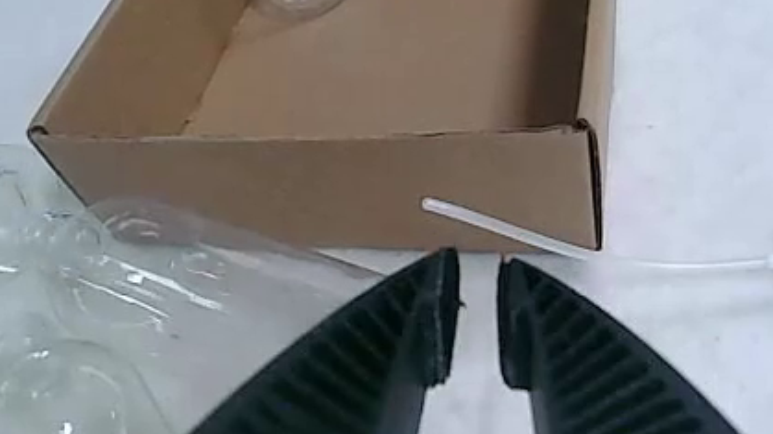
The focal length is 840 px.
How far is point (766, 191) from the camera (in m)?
0.24
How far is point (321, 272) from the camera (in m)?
0.24
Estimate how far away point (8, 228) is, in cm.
27.3
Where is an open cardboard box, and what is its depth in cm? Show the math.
Location: (331, 185)
Endpoints: (97, 24), (613, 36)
Size in pixels = sqrt((613 - 97)**2 + (36 - 24)**2) = 516 px
True size ~ 14.7 cm
Depth = focal length * true size / size in pixels = 840 * 14.7 / 516 = 23.9 cm
